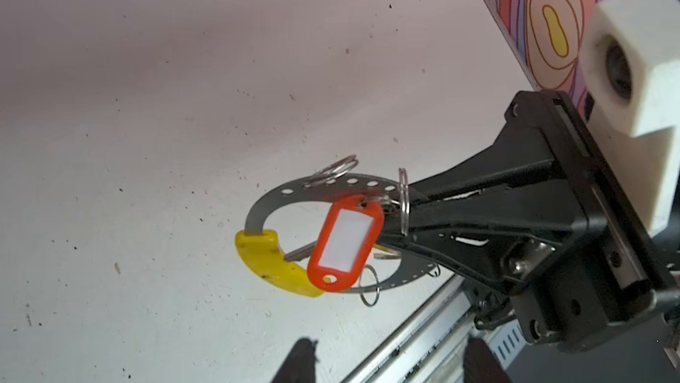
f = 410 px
(1) Quick one: is the red oval plastic key tag under 50mm wide? (Y/N)
Solution: Y.
(2) how big is the red oval plastic key tag lengthwise
Use millimeters.
Solution: It's 43mm long.
